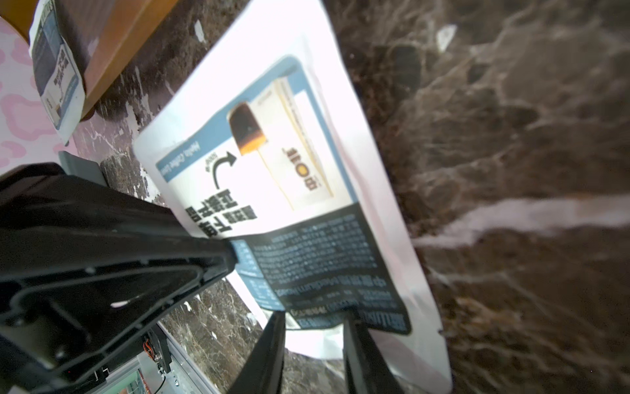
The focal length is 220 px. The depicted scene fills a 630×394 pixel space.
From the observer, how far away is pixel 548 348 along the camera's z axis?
2.26 inches

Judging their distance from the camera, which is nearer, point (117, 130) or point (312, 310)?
point (312, 310)

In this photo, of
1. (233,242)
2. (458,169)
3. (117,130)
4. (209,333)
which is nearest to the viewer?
(458,169)

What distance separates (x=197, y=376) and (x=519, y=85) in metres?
0.390

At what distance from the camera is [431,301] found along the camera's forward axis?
0.241 ft

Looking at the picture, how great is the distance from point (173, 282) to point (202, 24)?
0.397 ft

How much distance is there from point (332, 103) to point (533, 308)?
75mm

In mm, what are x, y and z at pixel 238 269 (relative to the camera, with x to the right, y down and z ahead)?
(-37, 33, 109)

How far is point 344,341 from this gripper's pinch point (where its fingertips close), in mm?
16

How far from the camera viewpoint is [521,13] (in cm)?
4.7

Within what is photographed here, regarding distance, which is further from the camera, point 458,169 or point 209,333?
point 209,333

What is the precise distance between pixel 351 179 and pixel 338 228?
0.017 m

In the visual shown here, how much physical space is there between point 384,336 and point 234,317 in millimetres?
132

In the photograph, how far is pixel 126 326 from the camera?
8.8cm

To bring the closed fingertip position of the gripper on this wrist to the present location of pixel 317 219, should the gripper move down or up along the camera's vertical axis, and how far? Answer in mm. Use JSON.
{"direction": "up", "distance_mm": 43}

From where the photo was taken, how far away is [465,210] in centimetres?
6.2

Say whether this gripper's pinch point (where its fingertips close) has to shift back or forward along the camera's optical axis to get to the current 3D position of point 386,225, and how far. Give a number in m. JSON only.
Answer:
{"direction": "back", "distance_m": 0.022}

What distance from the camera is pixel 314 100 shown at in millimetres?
65

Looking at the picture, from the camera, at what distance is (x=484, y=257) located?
6.2 cm

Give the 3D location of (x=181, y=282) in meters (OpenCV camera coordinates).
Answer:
(-0.056, 0.034, 0.094)

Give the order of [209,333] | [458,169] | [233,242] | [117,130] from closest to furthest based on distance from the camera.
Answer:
[458,169] → [233,242] → [209,333] → [117,130]

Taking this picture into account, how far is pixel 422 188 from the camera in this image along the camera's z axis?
2.65 inches

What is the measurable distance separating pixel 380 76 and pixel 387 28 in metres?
0.012

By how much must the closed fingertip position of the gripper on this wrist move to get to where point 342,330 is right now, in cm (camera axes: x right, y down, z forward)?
(1.2, 0.4, 0.2)

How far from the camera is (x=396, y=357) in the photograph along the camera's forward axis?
0.086m

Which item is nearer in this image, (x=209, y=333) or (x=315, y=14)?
(x=315, y=14)

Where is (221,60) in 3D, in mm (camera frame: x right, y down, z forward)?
(-30, -42, 73)
